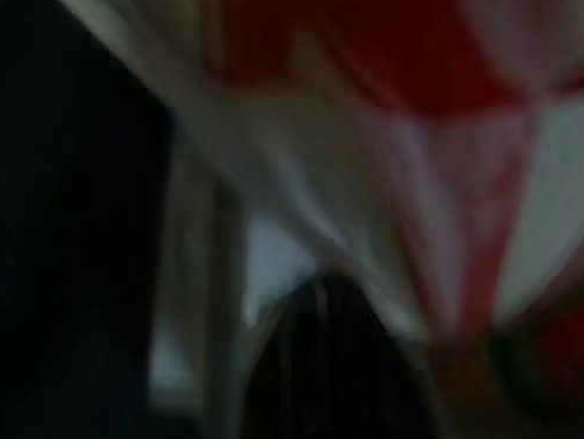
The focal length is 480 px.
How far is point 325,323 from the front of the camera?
0.289 feet

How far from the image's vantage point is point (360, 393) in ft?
0.25

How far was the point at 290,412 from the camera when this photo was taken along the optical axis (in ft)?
0.25

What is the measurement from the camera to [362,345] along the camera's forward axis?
85 millimetres
